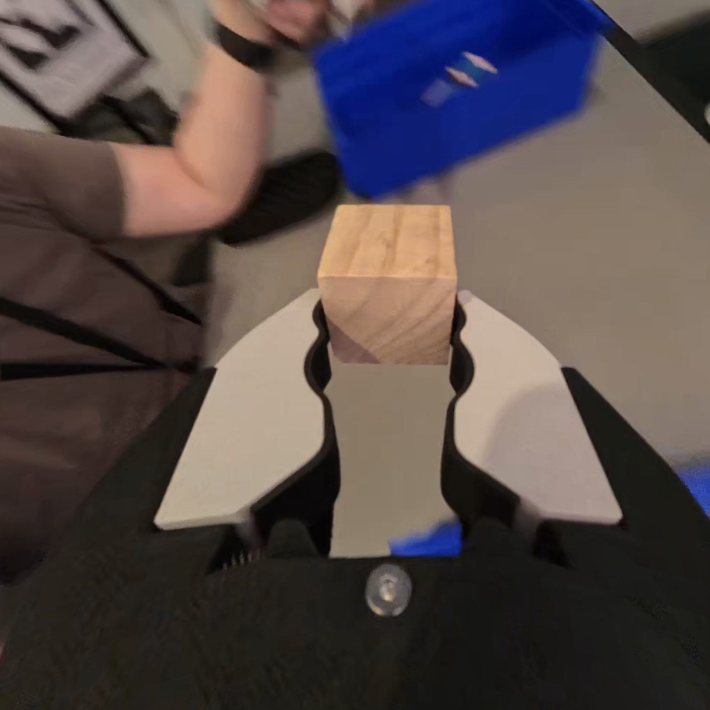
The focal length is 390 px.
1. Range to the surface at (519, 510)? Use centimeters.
about 6.5 cm
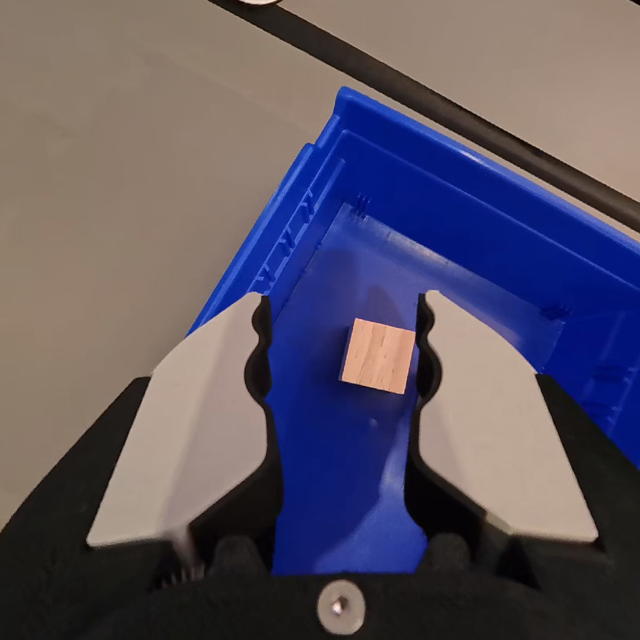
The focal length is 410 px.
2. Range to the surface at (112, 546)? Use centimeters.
about 6.3 cm
